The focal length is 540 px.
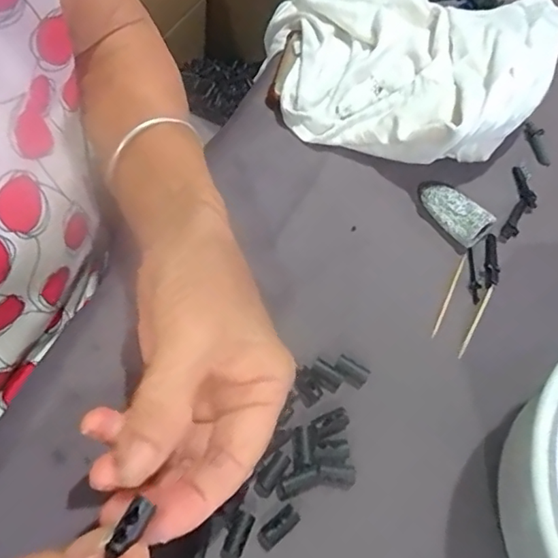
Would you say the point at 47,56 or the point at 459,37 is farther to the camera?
the point at 459,37

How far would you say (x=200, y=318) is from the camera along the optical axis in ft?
0.718

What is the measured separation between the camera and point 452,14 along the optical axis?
37.1cm

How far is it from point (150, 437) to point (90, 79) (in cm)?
21.6

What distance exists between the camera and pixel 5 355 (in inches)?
11.80

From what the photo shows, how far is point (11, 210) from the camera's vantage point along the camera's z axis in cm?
25.2

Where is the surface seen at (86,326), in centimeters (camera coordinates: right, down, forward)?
(-10.8, 2.6, 30.5)

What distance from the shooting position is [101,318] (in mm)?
304

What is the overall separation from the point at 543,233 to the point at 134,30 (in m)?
0.292

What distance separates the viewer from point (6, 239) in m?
0.256

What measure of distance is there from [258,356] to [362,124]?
19.8cm

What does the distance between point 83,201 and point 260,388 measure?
6.04 inches

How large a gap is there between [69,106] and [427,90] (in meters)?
0.221

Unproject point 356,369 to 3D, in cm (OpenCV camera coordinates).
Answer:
(4.2, 4.8, 30.1)

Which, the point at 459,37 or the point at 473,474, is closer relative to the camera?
the point at 473,474

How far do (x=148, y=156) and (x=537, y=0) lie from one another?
13.21 inches

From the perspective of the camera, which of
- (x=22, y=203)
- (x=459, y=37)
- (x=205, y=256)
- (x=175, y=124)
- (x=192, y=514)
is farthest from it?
(x=459, y=37)

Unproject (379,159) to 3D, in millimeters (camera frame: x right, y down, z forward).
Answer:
(69, -83, 365)

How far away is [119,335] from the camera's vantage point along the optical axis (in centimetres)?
29.8

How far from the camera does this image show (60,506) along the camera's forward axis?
268mm

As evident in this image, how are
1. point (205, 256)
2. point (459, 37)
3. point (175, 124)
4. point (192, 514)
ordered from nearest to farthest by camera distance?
point (192, 514) → point (205, 256) → point (175, 124) → point (459, 37)

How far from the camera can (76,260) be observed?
310 mm

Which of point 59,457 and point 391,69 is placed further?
point 391,69
